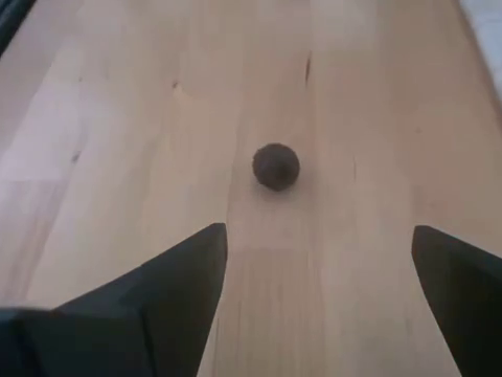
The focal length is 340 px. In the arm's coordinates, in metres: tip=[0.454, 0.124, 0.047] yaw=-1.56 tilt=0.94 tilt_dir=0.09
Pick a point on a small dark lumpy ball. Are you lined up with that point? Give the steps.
Small dark lumpy ball: at (275, 158)
Spot straight below the gripper: (326, 288)
Gap right in the picture ≈ -0.022 m
Gap up in the picture ≈ 0.058 m
Picture right, in the arm's axes = (cos(yaw), sin(yaw)) = (cos(-1.56), sin(-1.56)) = (0.011, -1.000)
Picture up, in the arm's axes = (-sin(yaw), cos(yaw)) = (1.000, 0.011)
Move = gap right × picture right + gap up × picture up = -0.022 × (0.011, -1.000) + 0.058 × (1.000, 0.011) = (0.058, 0.023) m
Target = tip + move = (0.454, 0.124) + (0.058, 0.023) = (0.512, 0.147) m
Length of the move = √(0.058² + 0.023²) = 0.062 m
Lined up (within 0.02 m)? 0.062 ≥ 0.02, so no
